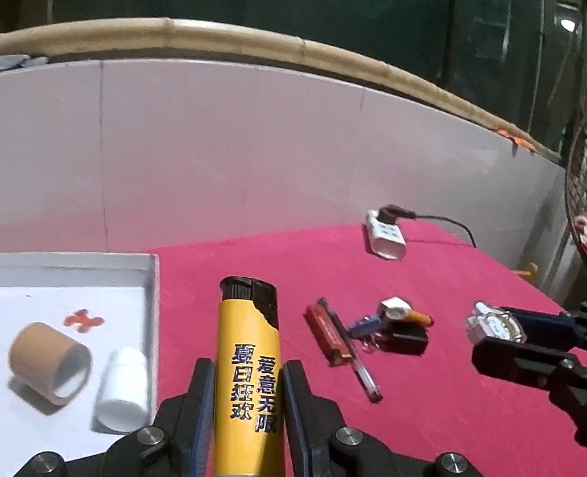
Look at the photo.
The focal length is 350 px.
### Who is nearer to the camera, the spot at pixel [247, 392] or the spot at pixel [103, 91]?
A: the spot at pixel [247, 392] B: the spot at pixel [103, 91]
A

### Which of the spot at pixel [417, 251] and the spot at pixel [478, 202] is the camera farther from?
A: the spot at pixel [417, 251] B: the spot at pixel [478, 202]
B

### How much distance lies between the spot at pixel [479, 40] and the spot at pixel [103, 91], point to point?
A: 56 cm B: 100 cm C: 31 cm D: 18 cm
B

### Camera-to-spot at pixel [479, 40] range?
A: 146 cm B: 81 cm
B

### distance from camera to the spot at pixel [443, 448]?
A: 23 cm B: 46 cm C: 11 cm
A

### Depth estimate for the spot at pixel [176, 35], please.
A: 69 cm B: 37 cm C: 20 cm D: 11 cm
B

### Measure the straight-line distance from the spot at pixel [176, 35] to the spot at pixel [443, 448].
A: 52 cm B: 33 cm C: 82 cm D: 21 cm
A

